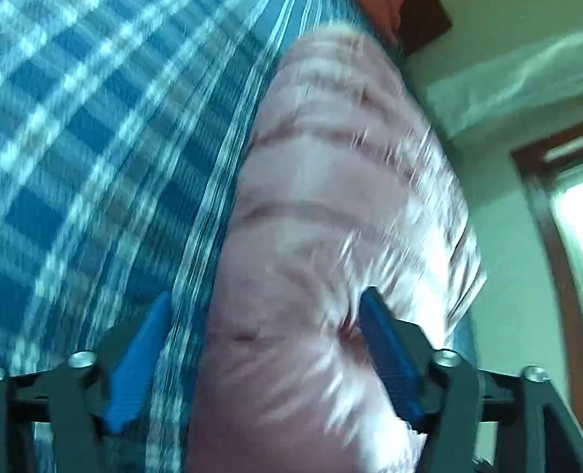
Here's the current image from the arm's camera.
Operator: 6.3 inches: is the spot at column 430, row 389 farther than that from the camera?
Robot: No.
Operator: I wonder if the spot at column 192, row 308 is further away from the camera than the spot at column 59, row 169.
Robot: Yes.
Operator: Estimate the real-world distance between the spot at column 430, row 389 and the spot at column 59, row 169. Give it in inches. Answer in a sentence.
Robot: I'd say 6.1 inches.
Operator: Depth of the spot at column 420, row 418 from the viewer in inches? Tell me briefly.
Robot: About 2.6 inches from the camera.
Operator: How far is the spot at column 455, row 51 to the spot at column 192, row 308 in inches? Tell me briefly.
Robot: Around 76.3 inches.
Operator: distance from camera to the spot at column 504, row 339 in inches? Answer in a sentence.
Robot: It's 30.9 inches away.
